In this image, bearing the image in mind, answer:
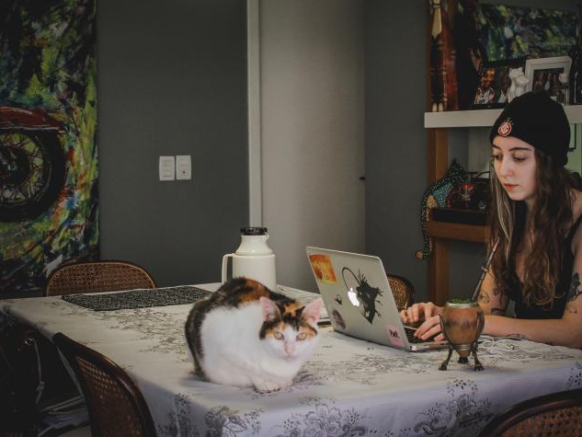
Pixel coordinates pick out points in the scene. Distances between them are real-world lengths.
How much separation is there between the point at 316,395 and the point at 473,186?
2.76m

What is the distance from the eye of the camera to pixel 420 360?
195cm

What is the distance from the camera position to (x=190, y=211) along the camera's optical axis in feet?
15.6

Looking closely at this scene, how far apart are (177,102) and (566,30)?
204 cm

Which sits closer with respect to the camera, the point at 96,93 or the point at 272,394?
the point at 272,394

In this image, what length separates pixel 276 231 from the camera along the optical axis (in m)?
5.22

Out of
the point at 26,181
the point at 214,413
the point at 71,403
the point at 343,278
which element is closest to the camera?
the point at 214,413

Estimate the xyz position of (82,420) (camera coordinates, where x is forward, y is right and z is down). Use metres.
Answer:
(2.47, -0.58, 0.57)

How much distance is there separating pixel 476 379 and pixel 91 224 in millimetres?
2995

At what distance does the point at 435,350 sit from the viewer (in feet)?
6.69

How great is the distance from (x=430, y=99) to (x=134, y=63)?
1.53 m

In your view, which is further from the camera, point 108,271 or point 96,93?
point 96,93

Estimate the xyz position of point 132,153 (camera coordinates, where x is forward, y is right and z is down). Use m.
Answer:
(4.56, -0.82, -0.34)

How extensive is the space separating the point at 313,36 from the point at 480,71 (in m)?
1.37

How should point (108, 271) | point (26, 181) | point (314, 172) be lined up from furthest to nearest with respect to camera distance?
point (314, 172), point (26, 181), point (108, 271)

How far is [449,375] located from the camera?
5.89 feet

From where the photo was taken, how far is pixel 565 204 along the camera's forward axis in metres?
2.27

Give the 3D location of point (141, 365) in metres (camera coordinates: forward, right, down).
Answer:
(1.97, -0.33, 0.33)

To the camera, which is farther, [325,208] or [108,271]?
[325,208]

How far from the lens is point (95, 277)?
350cm

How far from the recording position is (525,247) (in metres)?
2.37

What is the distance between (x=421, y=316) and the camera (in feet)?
7.67

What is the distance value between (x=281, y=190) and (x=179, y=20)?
1.18m
